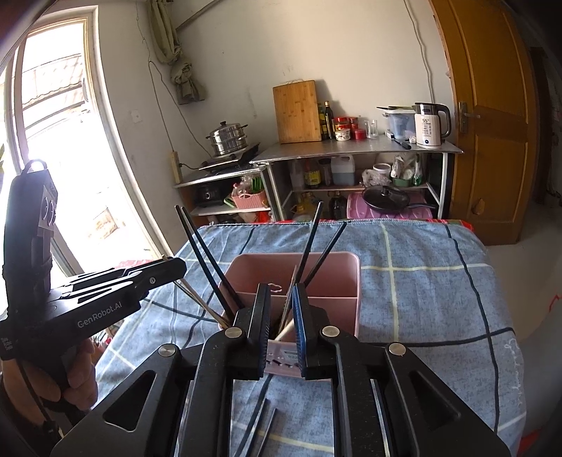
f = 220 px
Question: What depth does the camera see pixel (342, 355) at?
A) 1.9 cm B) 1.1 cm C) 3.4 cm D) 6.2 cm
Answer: D) 6.2 cm

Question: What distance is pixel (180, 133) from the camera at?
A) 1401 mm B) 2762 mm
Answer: A) 1401 mm

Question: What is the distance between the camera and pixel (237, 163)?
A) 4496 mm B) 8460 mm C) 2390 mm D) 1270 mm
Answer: D) 1270 mm

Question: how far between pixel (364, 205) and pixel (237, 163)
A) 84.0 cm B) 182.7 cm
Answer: A) 84.0 cm

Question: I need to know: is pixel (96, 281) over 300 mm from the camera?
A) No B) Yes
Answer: A) No

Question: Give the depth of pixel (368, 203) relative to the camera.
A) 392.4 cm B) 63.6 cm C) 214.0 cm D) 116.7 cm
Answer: D) 116.7 cm

